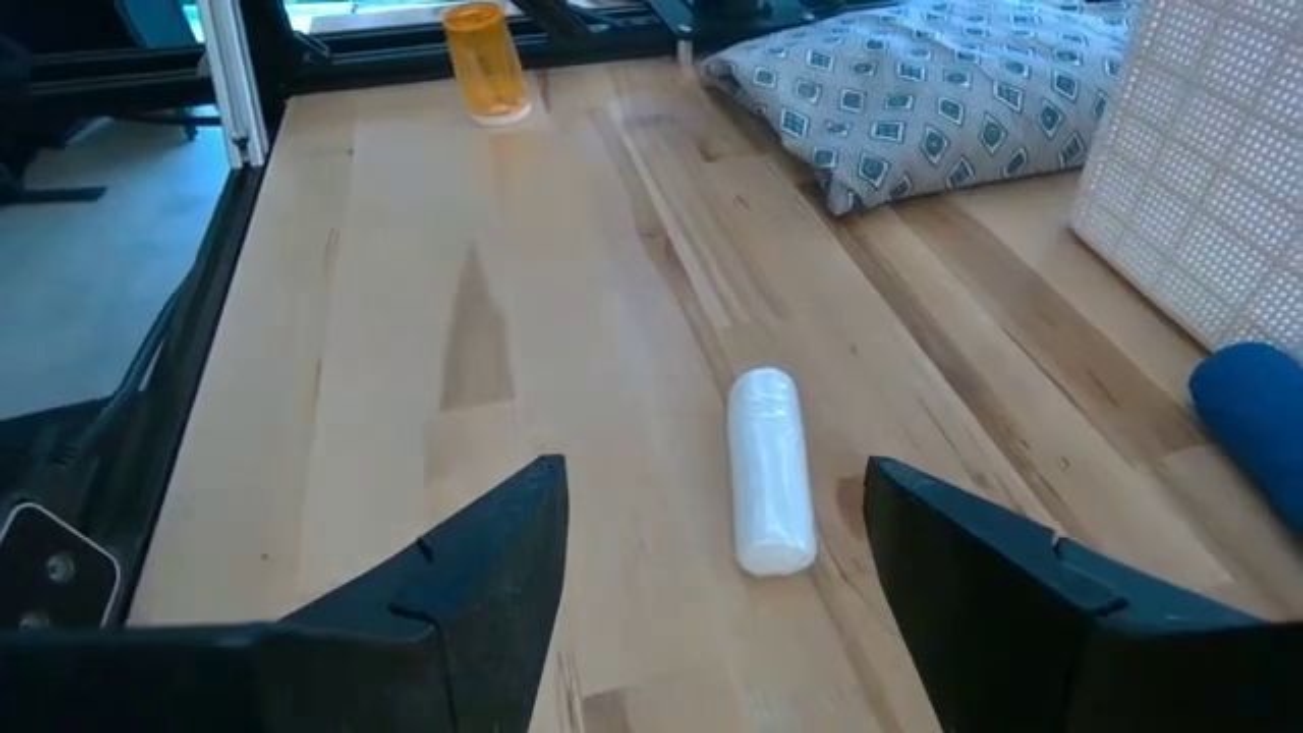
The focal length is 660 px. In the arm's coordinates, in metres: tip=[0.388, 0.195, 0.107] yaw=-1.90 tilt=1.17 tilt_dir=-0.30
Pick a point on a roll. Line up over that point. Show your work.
Roll: pixel (770, 469)
Going straight down, the gripper lands at: (722, 724)
Gap right in the image ≈ 0.022 m
Gap up in the image ≈ 0.074 m
Image right, in the arm's axes = (cos(yaw), sin(yaw)) = (cos(-1.90), sin(-1.90)) = (-0.323, -0.946)
Image up, in the arm's axes = (-sin(yaw), cos(yaw)) = (0.946, -0.323)
Move = gap right × image right + gap up × image up = 0.022 × (-0.323, -0.946) + 0.074 × (0.946, -0.323) = (0.063, -0.045) m
Target = tip + move = (0.388, 0.195) + (0.063, -0.045) = (0.451, 0.150) m
Length of the move = √(0.063² + (-0.045)²) = 0.077 m
Already lined up (within 0.02 m)? 0.077 ≥ 0.02, so no
